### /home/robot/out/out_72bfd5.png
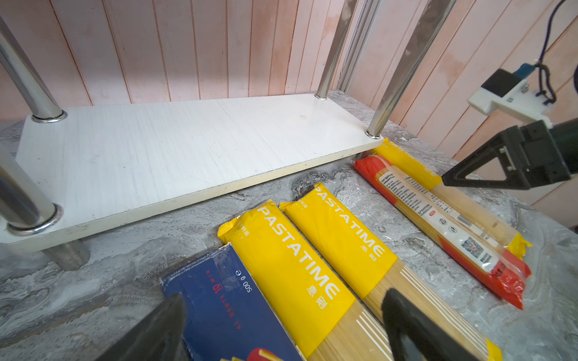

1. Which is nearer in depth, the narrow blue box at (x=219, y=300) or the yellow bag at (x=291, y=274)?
The narrow blue box.
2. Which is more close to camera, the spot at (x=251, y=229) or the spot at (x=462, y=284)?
The nearer one is the spot at (x=251, y=229).
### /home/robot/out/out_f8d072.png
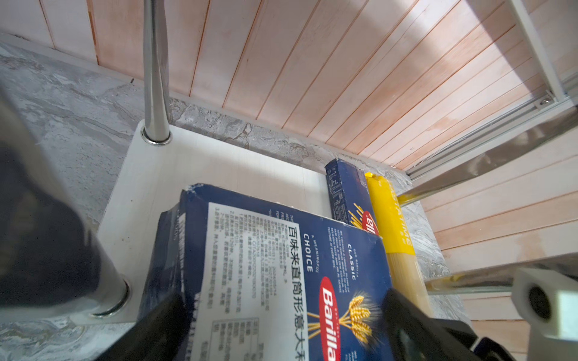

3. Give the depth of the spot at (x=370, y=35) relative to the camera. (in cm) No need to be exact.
It's roughly 35 centimetres from the lens.
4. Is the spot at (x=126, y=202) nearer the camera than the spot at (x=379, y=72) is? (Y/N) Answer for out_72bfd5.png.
Y.
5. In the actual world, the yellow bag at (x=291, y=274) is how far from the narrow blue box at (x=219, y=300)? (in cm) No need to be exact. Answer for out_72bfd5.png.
It's about 7 centimetres.
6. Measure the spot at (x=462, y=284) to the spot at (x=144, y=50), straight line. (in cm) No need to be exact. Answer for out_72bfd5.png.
About 66 centimetres, straight-line.
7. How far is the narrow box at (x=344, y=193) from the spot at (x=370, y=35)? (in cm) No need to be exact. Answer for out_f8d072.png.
That's roughly 26 centimetres.
